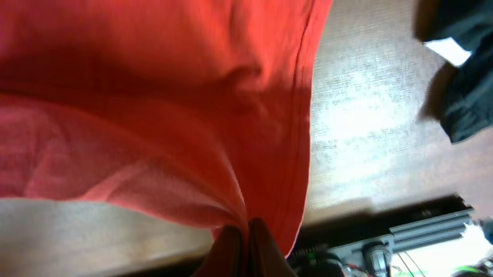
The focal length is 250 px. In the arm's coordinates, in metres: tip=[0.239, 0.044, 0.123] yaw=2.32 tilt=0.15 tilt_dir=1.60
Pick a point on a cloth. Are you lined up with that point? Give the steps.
Cloth: at (155, 88)
Spot straight below the gripper: (227, 104)
Offset right in the image: about -0.055 m
Offset up in the image: about 0.014 m
Image right, in the arm's axes = (cos(yaw), sin(yaw)) = (cos(2.32), sin(2.32)) = (-0.681, 0.732)
Image up, in the arm's axes = (-sin(yaw), cos(yaw)) = (-0.732, -0.681)
Move = offset right * image right + offset up * image up = -0.055 * (-0.681, 0.732) + 0.014 * (-0.732, -0.681) = (0.027, -0.050) m
Goal = tip + move = (0.239, 0.044) + (0.027, -0.050) = (0.266, -0.006) m
Distance to move = sqrt(0.027^2 + (-0.050)^2) = 0.057 m
Lined up (within 0.02 m)? 0.057 >= 0.02, so no
